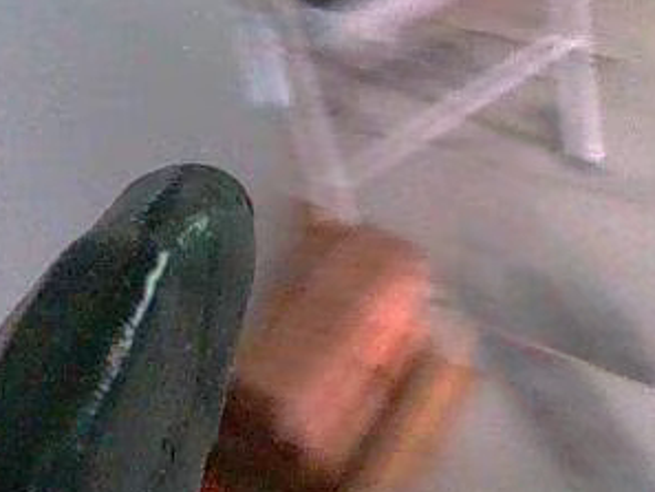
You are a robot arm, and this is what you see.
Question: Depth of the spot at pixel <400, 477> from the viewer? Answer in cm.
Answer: 89.3 centimetres

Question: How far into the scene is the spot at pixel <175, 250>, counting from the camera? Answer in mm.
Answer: 79 millimetres

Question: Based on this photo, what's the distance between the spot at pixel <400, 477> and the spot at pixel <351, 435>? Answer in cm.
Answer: 7.8 centimetres

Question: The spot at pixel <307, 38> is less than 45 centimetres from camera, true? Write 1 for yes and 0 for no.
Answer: 0

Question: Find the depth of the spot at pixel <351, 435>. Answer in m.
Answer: 0.856 metres

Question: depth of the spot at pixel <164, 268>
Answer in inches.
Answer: 3.0 inches

